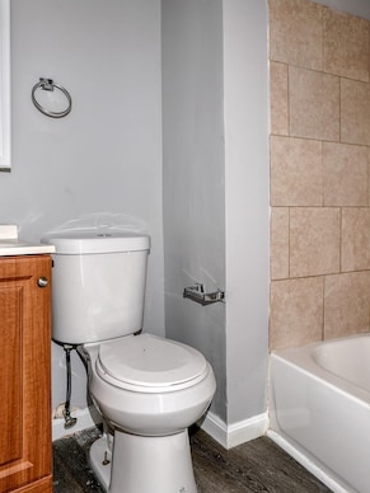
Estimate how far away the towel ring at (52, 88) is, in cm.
168.3
